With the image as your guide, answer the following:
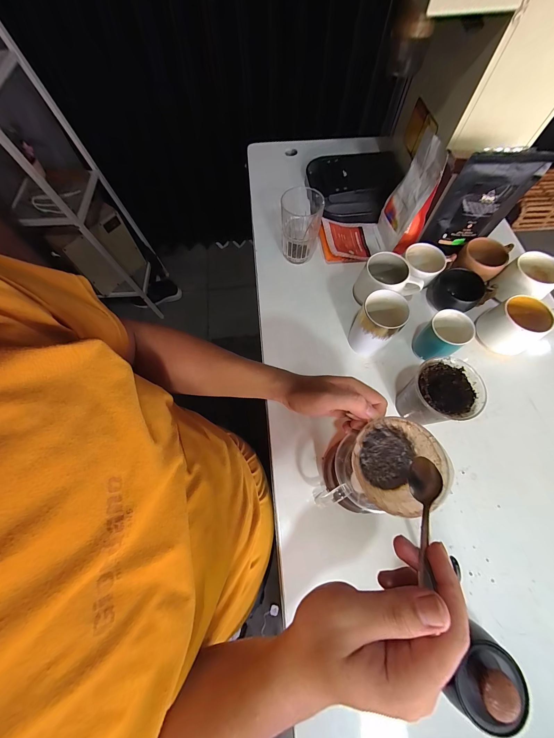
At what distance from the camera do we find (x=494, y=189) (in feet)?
1.491

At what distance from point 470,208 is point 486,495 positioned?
0.489 metres

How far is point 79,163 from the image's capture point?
1.118 m

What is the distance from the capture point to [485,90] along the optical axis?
42.1 centimetres

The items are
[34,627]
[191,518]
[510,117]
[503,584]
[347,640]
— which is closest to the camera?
[34,627]

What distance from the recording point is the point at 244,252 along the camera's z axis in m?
1.910

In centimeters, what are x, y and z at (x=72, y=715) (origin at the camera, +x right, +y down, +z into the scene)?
(-10.3, 17.4, 13.5)

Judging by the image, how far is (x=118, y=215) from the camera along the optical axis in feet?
4.062

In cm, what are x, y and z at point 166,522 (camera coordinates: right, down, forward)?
(-8.8, 12.3, 21.4)

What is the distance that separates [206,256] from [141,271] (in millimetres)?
638

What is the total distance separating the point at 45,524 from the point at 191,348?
22.9 centimetres

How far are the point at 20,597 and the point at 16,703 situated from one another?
0.042 m

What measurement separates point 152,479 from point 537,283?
0.663m

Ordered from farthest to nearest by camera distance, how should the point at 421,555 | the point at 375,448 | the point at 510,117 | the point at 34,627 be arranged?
the point at 510,117 → the point at 375,448 → the point at 421,555 → the point at 34,627

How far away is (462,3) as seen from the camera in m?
0.342

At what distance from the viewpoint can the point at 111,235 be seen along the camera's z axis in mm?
1246

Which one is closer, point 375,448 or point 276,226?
point 375,448

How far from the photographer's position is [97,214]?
3.884ft

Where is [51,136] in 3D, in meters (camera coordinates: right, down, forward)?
(-0.868, -0.893, 1.031)

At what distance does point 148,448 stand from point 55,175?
1.427 meters

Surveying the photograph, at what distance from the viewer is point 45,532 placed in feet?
0.455

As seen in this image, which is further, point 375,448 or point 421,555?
point 375,448
